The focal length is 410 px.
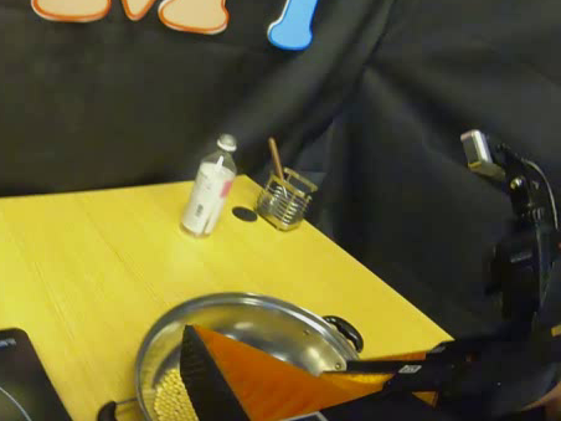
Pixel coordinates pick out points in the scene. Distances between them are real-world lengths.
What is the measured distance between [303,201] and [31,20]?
560 millimetres

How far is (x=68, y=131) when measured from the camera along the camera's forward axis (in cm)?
51.7

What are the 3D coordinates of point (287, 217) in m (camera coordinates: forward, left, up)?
(0.744, -0.013, -0.015)

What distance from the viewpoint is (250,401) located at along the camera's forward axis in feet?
0.345

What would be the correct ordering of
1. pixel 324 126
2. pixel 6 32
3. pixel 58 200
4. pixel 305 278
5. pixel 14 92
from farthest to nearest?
pixel 324 126 > pixel 305 278 > pixel 58 200 > pixel 14 92 > pixel 6 32

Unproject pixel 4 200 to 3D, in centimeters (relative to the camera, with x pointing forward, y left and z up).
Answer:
(49.6, 41.4, 0.9)

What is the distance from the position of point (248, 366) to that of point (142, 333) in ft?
1.110

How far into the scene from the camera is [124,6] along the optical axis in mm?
449

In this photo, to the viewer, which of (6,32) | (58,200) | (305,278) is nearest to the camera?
(6,32)

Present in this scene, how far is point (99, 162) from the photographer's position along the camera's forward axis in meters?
0.601

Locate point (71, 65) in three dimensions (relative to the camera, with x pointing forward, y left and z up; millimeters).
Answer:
(450, 272, 228)

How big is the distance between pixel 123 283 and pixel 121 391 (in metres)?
0.178

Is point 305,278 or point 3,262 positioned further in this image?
point 305,278

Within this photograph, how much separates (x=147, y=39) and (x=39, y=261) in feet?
1.303

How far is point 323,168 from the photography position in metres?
1.116

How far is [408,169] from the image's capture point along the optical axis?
3.316 feet

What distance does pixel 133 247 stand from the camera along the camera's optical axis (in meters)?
0.544

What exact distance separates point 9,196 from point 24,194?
26 millimetres

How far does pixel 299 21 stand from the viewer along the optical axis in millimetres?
728

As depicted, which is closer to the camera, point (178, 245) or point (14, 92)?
point (14, 92)

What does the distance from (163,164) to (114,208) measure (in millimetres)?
150

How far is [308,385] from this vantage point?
119mm

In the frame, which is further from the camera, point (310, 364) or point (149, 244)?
point (149, 244)
